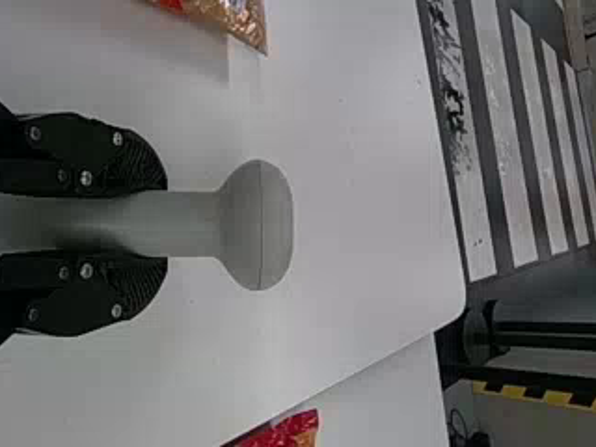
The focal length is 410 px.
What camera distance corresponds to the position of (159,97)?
0.914 feet

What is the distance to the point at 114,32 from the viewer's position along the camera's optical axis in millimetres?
262

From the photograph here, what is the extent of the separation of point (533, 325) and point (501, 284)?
1.170 ft

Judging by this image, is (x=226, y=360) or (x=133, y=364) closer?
(x=133, y=364)

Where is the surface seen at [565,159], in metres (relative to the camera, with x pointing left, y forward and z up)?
(-2.827, 4.281, 0.681)

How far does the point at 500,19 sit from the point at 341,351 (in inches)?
153.93

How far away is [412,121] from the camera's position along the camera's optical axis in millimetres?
523

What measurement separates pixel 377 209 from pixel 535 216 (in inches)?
134.28

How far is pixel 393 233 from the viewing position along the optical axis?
456 millimetres

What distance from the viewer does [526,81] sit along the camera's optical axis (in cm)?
367.8

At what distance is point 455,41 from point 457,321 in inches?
70.47

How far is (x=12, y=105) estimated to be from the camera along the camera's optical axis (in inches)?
8.47

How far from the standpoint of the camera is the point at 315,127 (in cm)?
39.0

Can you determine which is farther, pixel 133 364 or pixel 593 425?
pixel 593 425

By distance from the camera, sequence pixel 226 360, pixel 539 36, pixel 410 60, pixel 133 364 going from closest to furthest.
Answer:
pixel 133 364 < pixel 226 360 < pixel 410 60 < pixel 539 36

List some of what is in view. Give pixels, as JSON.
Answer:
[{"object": "scanner", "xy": [256, 224]}]

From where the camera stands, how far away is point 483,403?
213.9 cm

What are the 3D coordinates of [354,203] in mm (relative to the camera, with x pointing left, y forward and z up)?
(-58, 415, 20)
